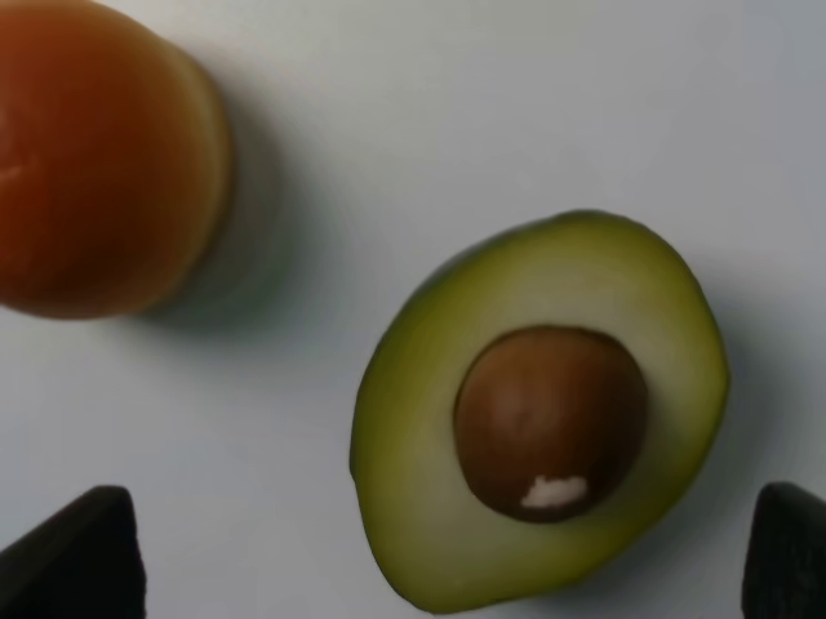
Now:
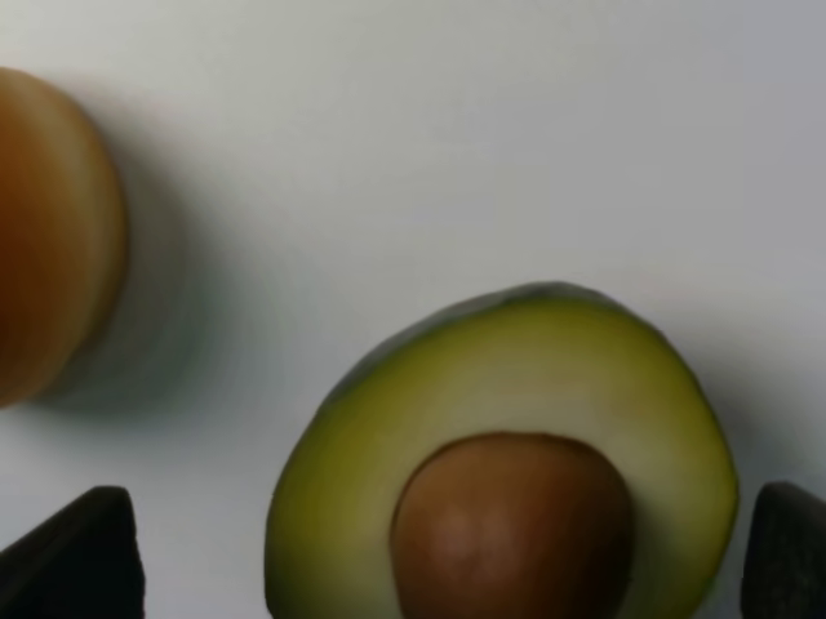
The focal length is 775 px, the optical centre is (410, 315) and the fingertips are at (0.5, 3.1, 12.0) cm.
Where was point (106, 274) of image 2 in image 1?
[219, 206]
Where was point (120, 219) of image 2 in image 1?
[230, 164]
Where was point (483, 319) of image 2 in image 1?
[540, 232]
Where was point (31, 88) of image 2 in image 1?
[172, 49]
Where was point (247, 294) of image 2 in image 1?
[330, 228]
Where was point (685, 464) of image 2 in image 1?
[688, 357]
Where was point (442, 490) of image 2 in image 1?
[502, 367]
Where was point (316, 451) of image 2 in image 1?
[399, 334]
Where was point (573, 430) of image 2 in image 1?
[603, 325]
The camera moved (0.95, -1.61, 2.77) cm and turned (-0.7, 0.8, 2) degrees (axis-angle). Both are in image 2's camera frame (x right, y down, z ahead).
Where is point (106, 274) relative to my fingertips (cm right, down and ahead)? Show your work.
Same point in image 1: (219, 206)
Lens distortion: small
With the camera's turn undone = (219, 206) rotated by (0.7, -0.8, -2) degrees = (203, 203)
Parallax in x = 203 - 106 = 97 px
Pixels from centre = 203 - 410 = -207 px
Depth = (focal length × move right - pixels from centre × move ahead) / parallax = (775 × 0.95 - (-207) × 2.77) / 97 = (736.25 - (-573.39)) / 97 = 1309.64 / 97 = 13.5 cm
Right of the camera = (x - centre x) × depth / focal length = (106 - 410) × 13.5 / 775 = -5.3 cm
Down from the camera = (y - centre y) × depth / focal length = (274 - 315) × 13.5 / 775 = -0.7 cm
Offset = (right, down, depth) - fingertips = (-5.3, -0.7, 13.5) - (0.5, 3.1, 12.0) = (-5.8, -3.8, 1.5) cm
Is that point where the fingertips would close? no
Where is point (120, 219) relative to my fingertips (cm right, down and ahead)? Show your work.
Same point in image 1: (230, 164)
Lens distortion: small
With the camera's turn undone = (230, 164) rotated by (0.7, -0.8, -2) degrees = (213, 160)
Parallax in x = 213 - 120 = 93 px
Pixels from centre = 213 - 410 = -197 px
Depth = (focal length × move right - pixels from centre × move ahead) / parallax = (775 × 0.95 - (-197) × 2.77) / 93 = (736.25 - (-545.69)) / 93 = 1281.94 / 93 = 13.8 cm
Right of the camera = (x - centre x) × depth / focal length = (120 - 410) × 13.8 / 775 = -5.2 cm
Down from the camera = (y - centre y) × depth / focal length = (219 - 315) × 13.8 / 775 = -1.7 cm
Offset = (right, down, depth) - fingertips = (-5.2, -1.7, 13.8) - (0.5, 3.1, 12.0) = (-5.7, -4.8, 1.8) cm
Is that point where the fingertips would close? no
